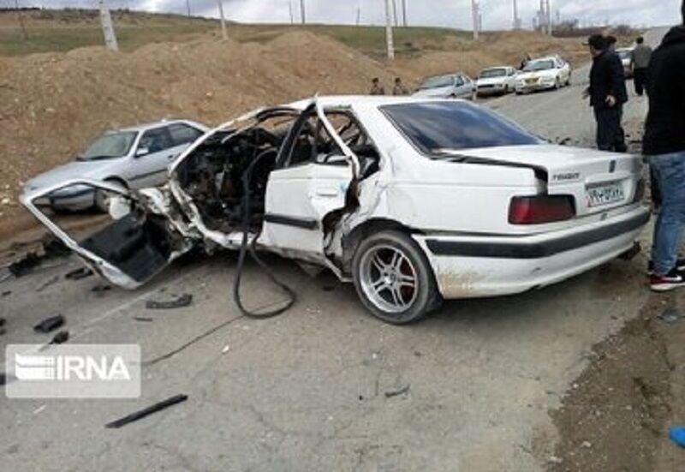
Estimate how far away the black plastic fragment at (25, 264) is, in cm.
790.2
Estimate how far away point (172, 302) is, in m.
5.90
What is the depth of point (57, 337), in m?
5.37
